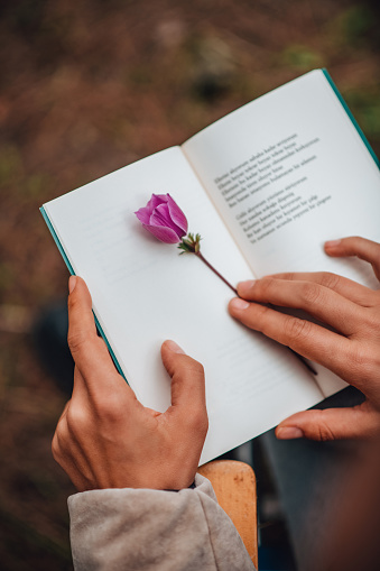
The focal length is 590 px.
How far away from the viewer does the book page seen at 176,300 sit? In cm, please. -> Around 38.0 cm.
Pixel 131,448 further away than pixel 121,315? -> No.
Estimate the true distance between the book page seen at 176,300 and pixel 131,448. In cm, please. -> Around 10.0 cm.
Need depth of pixel 266,323 from the camera. In cm, please. -> Around 37.7 cm.
